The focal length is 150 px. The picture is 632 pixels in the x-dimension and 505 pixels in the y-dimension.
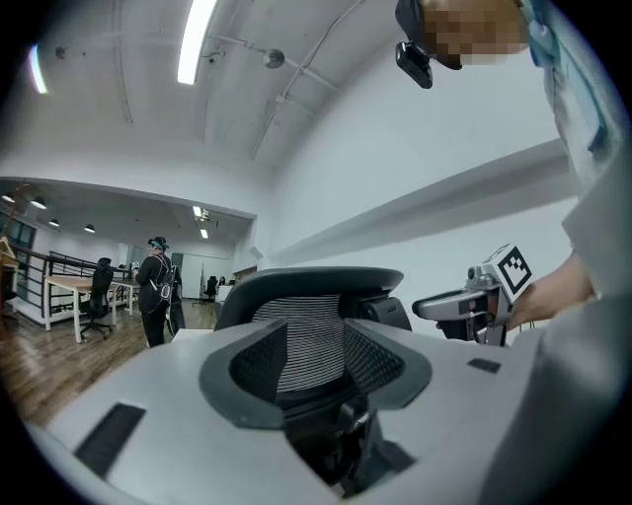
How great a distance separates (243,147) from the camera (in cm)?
205.3

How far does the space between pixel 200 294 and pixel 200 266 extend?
0.878m

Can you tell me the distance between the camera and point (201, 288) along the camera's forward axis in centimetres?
393.5

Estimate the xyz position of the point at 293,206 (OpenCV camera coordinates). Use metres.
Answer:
(-0.229, -0.445, 1.483)

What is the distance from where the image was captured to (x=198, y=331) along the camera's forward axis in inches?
31.01

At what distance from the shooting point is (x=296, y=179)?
5.040 ft

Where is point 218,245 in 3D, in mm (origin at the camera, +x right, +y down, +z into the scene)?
(-3220, -162, 4427)

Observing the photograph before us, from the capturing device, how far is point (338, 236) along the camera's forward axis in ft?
3.488

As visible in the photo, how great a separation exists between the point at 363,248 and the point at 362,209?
0.264 metres

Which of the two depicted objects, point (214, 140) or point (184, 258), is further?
point (184, 258)

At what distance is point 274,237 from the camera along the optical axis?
1830 mm

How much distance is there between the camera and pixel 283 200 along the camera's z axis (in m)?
1.751

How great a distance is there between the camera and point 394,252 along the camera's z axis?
0.739 metres

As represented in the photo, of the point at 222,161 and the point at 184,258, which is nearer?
the point at 222,161

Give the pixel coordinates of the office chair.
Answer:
[326,285]

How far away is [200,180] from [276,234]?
1421 mm

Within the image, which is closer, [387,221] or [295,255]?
[387,221]

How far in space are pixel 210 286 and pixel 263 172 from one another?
3.983 m
